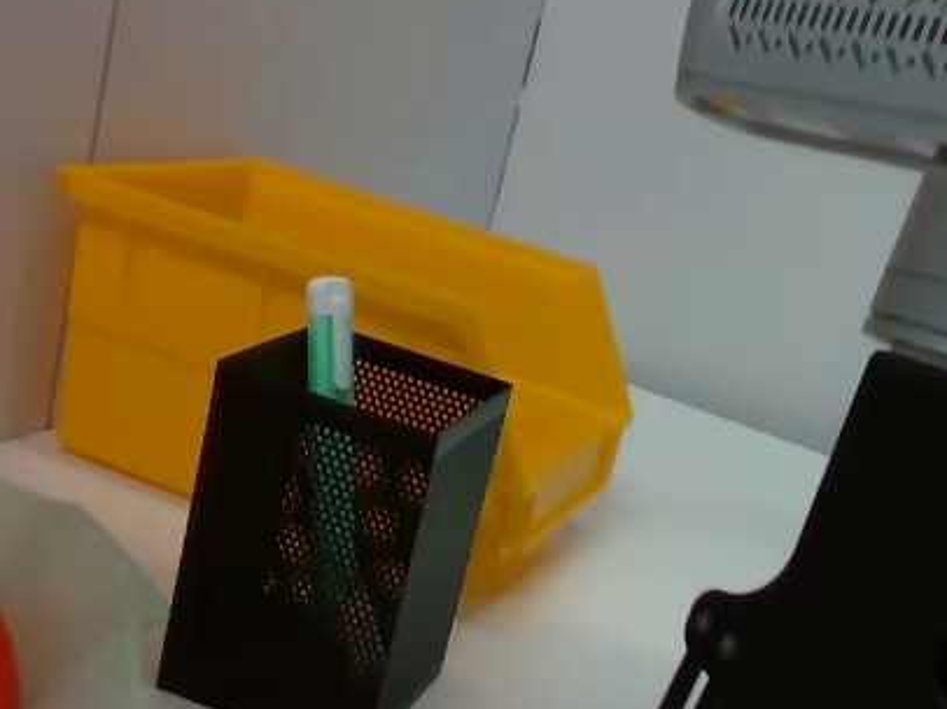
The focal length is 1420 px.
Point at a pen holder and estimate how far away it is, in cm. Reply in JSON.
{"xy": [334, 509], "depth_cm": 41.9}
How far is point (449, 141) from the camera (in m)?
0.886
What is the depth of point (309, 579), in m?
0.427
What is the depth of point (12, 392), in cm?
59.6
